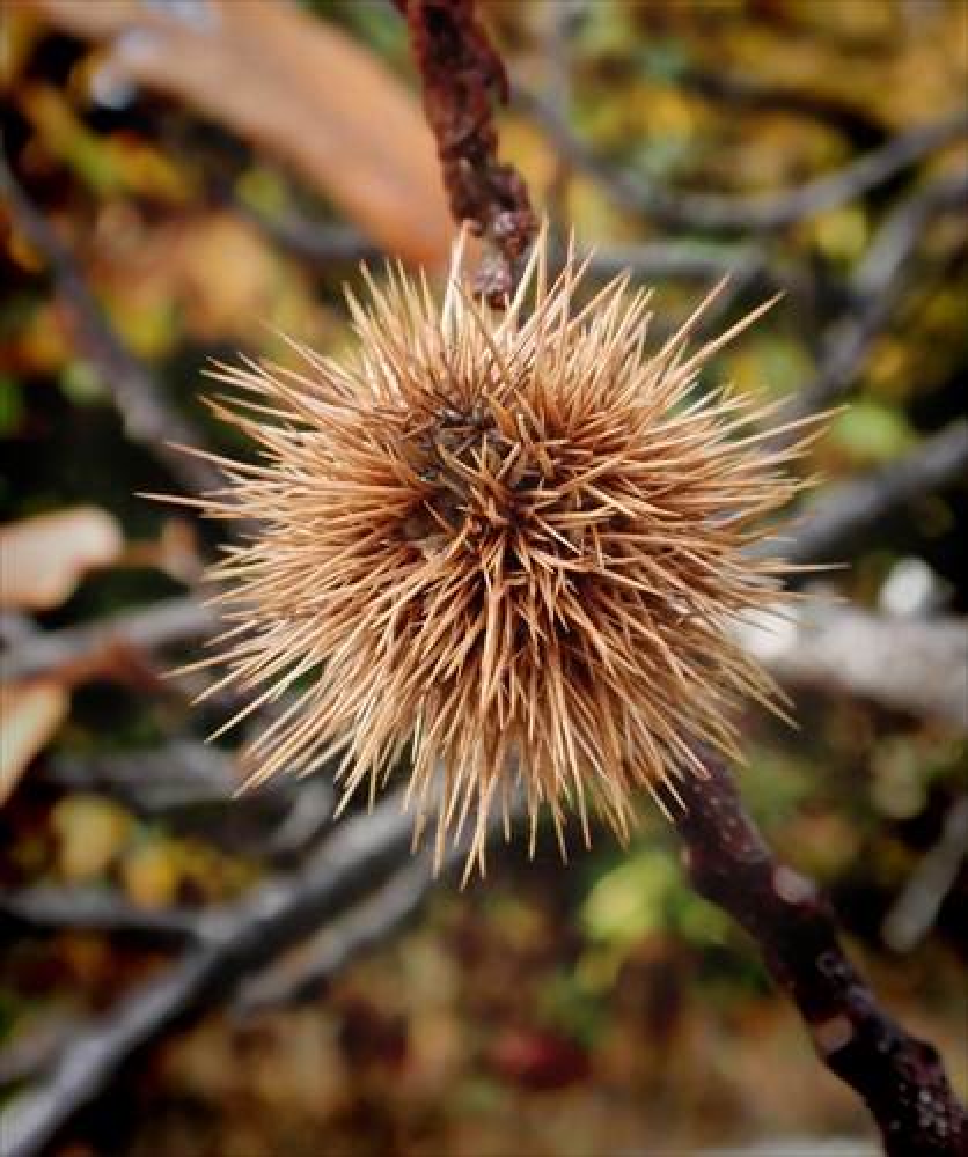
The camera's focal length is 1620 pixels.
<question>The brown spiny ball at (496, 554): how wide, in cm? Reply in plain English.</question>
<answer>The brown spiny ball at (496, 554) is approximately 4 cm in width.</answer>
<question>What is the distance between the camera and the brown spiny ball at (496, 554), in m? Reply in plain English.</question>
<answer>The camera sees the brown spiny ball at (496, 554) at a depth of 0.12 m.</answer>
